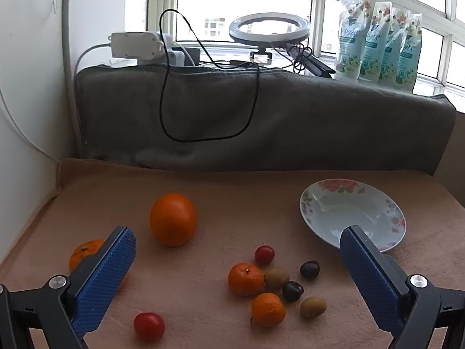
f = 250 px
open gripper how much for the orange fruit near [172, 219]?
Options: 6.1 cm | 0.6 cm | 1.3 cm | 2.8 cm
6.1 cm

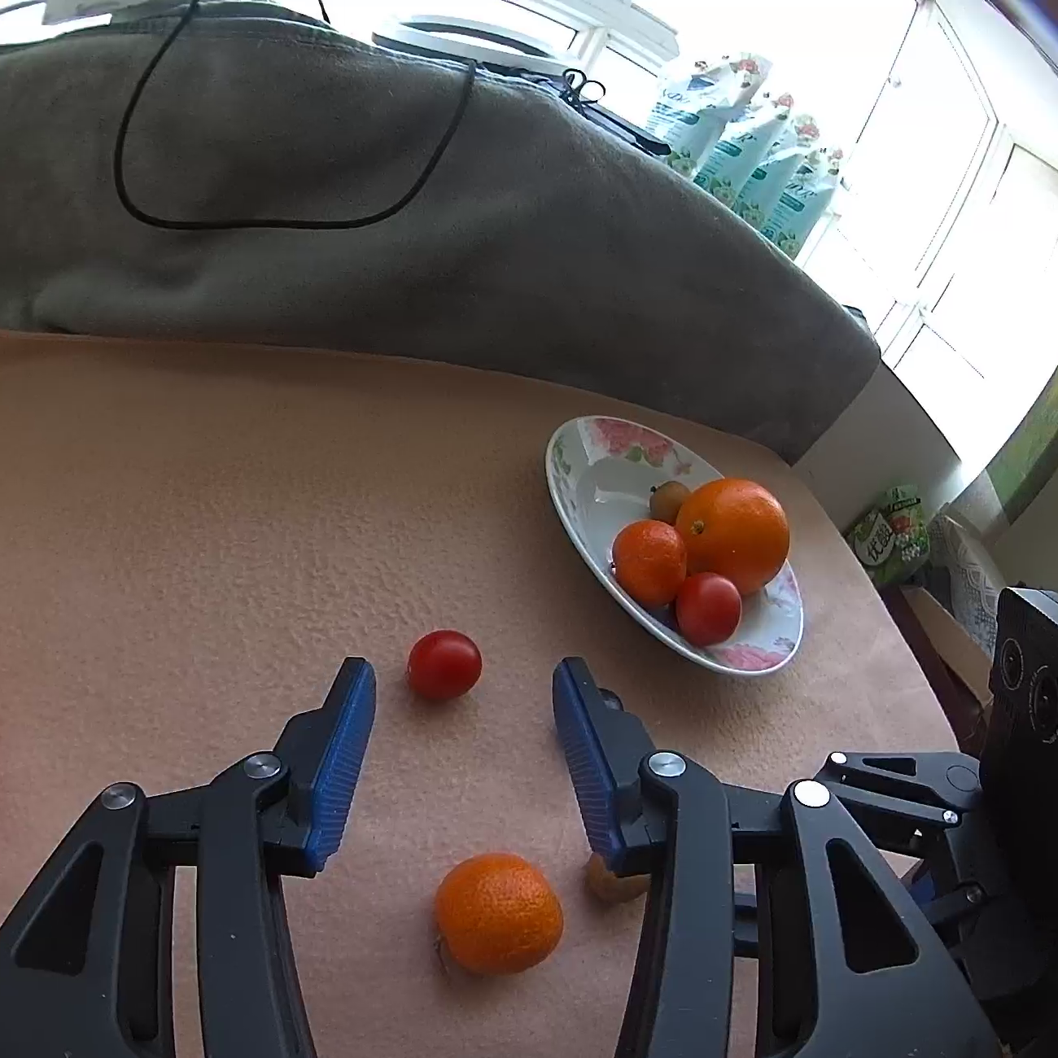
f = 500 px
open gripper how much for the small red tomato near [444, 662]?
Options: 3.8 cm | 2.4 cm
2.4 cm

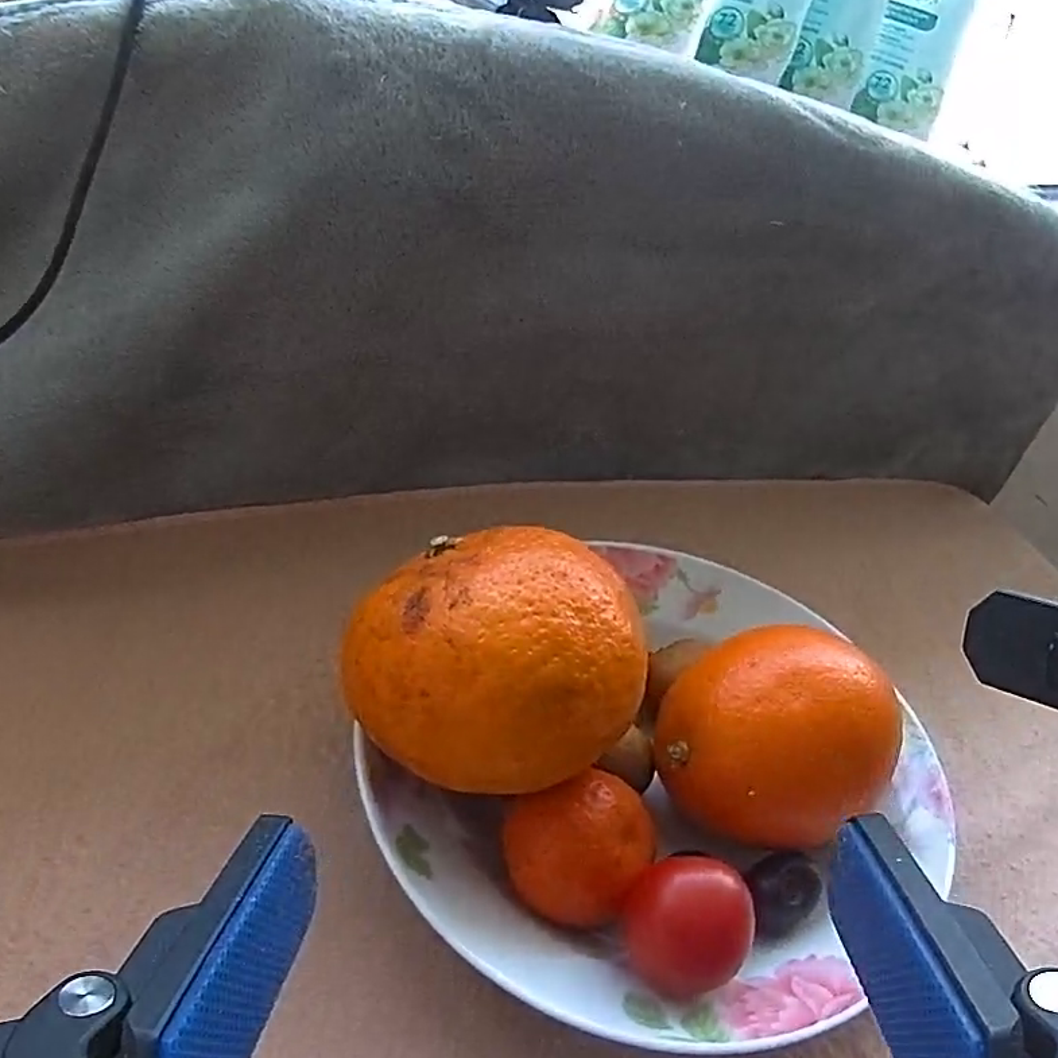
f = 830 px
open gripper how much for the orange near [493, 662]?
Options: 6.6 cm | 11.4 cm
6.6 cm

